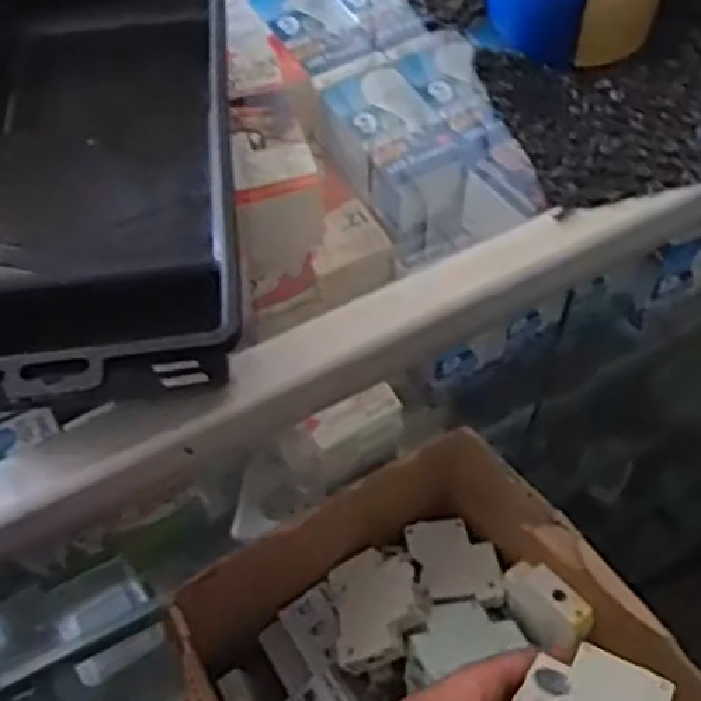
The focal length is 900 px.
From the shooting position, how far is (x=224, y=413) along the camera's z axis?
431 millimetres

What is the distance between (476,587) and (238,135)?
0.359 metres

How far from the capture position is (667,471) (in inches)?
50.62

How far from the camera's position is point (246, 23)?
680 millimetres

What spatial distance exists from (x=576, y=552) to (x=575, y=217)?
20.7 centimetres

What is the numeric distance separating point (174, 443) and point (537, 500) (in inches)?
10.59

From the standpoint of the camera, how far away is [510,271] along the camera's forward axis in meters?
0.480

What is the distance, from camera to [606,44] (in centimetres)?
54.7

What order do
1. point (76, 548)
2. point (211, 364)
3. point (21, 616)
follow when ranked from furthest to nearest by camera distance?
point (21, 616)
point (76, 548)
point (211, 364)

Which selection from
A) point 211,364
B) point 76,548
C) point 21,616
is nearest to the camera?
point 211,364

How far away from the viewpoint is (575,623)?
1.922 ft

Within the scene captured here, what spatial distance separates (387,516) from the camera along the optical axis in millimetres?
671

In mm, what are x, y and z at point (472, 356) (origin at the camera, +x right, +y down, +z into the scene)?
(90, 3, 671)

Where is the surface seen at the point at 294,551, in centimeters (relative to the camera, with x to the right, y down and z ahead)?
(-3.9, 13.6, 61.8)

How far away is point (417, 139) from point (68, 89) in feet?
0.776

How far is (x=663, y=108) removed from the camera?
533mm

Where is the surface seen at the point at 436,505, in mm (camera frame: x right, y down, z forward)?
(64, 117, 696)

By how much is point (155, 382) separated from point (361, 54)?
37.6 centimetres

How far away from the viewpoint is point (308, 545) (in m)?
0.623

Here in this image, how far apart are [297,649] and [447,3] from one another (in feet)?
1.535

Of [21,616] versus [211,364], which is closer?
[211,364]
